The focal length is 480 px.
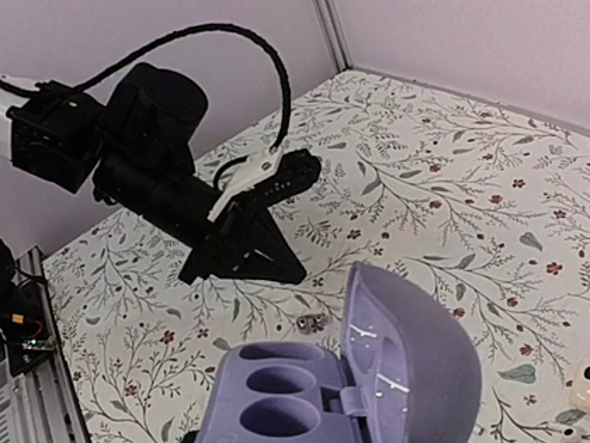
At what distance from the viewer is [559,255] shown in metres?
0.441

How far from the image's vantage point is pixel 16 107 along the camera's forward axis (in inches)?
13.56

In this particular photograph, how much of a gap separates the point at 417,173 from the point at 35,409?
0.570 m

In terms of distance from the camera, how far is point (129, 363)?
0.514 m

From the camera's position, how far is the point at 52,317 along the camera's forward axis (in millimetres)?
623

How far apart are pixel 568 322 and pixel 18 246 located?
0.859 meters

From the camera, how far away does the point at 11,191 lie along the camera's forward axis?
742mm

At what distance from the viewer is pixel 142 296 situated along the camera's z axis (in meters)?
0.601

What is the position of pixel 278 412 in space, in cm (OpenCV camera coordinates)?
(-0.3, 3.5, 8.3)

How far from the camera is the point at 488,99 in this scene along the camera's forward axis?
70.4 centimetres

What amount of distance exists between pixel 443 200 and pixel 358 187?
12.0 centimetres

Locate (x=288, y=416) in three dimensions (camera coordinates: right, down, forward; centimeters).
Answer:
(-0.1, 3.6, 8.3)

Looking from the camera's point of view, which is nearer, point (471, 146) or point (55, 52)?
point (471, 146)

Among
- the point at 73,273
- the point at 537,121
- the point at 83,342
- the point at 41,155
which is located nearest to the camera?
the point at 41,155

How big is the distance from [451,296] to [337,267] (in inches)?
5.35

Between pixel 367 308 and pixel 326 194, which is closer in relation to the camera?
pixel 367 308

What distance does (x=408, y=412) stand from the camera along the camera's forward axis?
0.067 meters

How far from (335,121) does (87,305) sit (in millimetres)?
492

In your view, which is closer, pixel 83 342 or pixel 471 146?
pixel 83 342

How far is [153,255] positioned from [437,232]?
1.279 ft

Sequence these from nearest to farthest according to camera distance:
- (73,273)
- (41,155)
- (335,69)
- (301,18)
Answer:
1. (41,155)
2. (73,273)
3. (301,18)
4. (335,69)

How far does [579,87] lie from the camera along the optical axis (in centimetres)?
55.6

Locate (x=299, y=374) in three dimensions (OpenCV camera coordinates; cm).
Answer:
(0.1, 3.1, 9.4)
